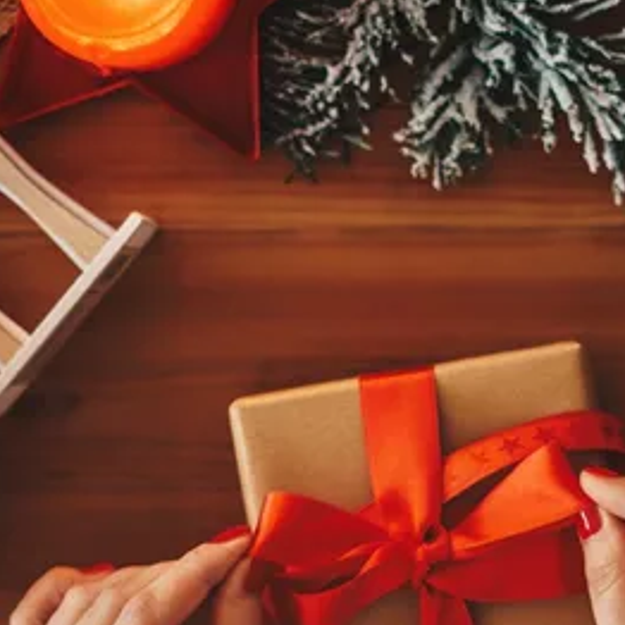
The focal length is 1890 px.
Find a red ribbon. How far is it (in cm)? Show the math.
Pixel: (423, 537)
Opposite edges: (270, 619), (623, 437)
Size in pixels = sqrt((623 - 270)**2 + (619 - 437)**2) = 397 px
True size ~ 12.8 cm
Depth = focal length * true size / size in pixels = 1890 * 12.8 / 397 = 60.9 cm
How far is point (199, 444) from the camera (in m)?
0.67
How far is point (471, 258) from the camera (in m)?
0.66
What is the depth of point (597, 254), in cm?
66.1
